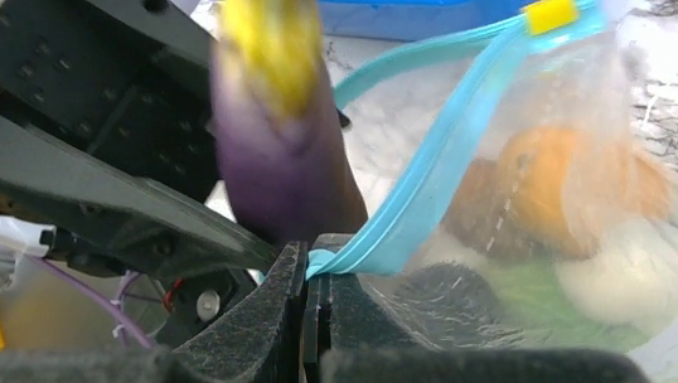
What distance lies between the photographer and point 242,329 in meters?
0.086

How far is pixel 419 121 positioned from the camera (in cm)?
45.7

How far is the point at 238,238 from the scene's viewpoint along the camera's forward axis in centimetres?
15.4

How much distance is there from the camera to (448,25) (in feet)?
1.317

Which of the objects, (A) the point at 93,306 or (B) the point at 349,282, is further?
(A) the point at 93,306

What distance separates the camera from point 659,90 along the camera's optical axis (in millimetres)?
358

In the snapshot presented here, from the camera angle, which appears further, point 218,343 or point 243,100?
point 243,100

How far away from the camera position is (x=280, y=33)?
0.108m

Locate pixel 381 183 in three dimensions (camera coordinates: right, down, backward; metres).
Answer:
(0.036, -0.007, -0.464)

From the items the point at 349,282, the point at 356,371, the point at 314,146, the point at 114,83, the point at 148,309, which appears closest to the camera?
the point at 356,371

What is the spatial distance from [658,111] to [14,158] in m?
0.365

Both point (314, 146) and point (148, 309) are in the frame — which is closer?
point (314, 146)

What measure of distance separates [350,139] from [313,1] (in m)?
0.385

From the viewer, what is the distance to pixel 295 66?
0.372ft

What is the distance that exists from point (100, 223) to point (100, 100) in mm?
46

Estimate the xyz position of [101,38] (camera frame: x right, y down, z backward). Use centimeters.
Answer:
(-8.7, -5.6, -19.9)

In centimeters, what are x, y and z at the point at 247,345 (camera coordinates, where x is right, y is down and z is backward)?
(-1.3, 2.2, -7.9)

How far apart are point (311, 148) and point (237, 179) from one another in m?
0.023

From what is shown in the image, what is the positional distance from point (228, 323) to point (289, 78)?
5.2 centimetres

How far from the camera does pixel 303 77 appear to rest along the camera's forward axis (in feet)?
0.381

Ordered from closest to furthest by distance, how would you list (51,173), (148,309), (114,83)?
1. (51,173)
2. (114,83)
3. (148,309)

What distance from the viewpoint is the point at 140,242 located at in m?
0.200

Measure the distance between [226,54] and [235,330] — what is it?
0.057 meters
